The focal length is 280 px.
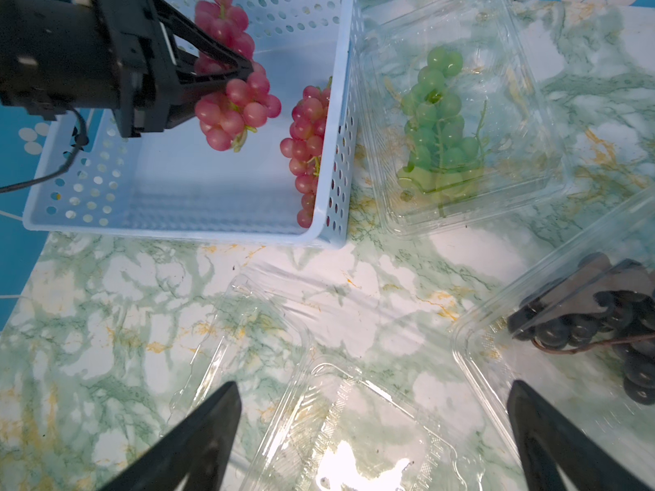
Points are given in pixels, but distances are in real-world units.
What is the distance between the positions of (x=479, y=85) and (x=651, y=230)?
0.609 ft

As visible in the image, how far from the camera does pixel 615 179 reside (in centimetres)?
19.2

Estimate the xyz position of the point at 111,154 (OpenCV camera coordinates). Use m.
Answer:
(-0.264, -0.106, 0.383)

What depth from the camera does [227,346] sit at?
0.987ft

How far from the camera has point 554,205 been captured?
20.7cm

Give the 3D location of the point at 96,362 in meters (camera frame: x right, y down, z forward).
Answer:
(-0.265, 0.127, 0.367)

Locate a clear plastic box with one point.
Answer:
(532, 140)

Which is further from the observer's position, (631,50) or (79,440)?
(79,440)

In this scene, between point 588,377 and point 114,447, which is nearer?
point 588,377

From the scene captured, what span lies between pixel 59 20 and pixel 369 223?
0.239 meters

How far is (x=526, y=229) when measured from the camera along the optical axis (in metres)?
0.212

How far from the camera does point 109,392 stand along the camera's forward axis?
0.349 m

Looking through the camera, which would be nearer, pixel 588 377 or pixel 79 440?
pixel 588 377

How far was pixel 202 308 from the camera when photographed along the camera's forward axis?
0.323 meters

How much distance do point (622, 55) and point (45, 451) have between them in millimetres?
709

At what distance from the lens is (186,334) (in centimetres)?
32.4

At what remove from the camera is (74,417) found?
361 millimetres

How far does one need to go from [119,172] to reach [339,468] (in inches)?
16.11
